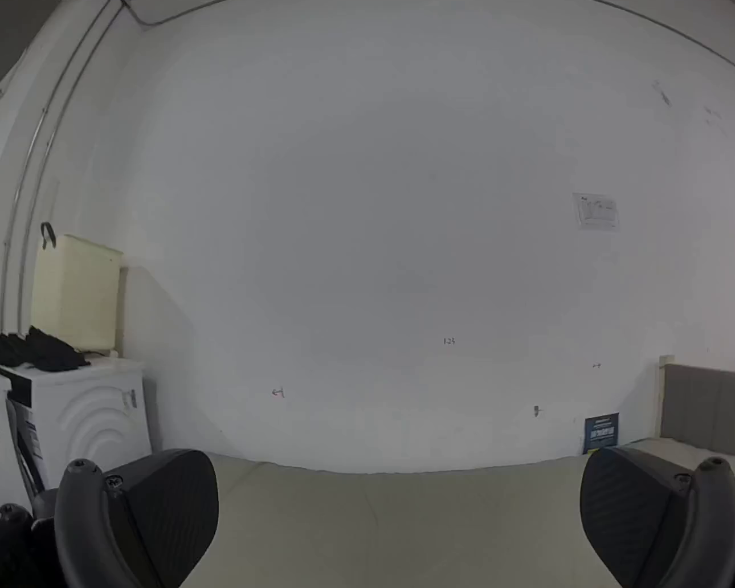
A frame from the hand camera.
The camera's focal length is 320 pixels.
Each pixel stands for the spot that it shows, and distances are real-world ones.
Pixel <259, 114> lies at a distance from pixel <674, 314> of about 82.9 inches.
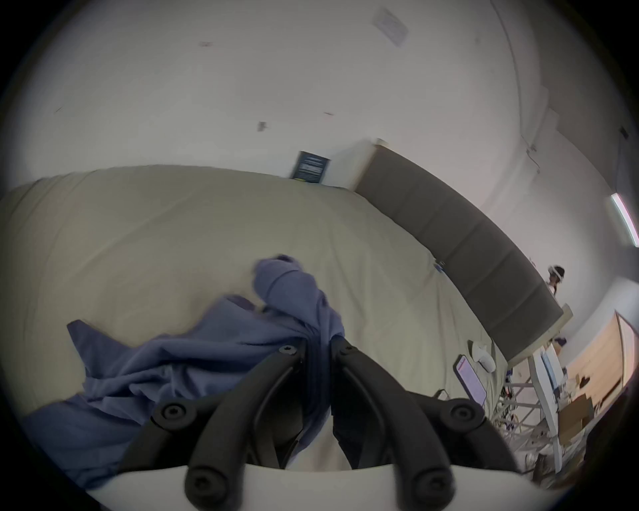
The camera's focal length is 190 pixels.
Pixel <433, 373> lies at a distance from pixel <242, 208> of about 22.4 inches.
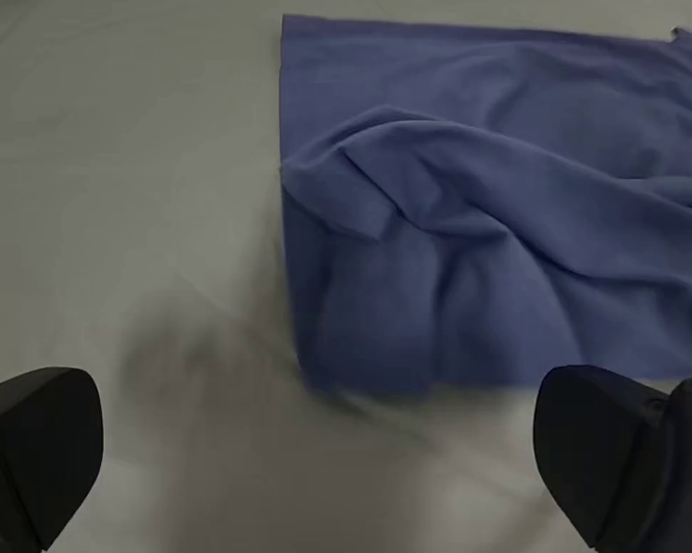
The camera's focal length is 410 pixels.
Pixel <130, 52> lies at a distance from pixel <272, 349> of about 10.1 inches.
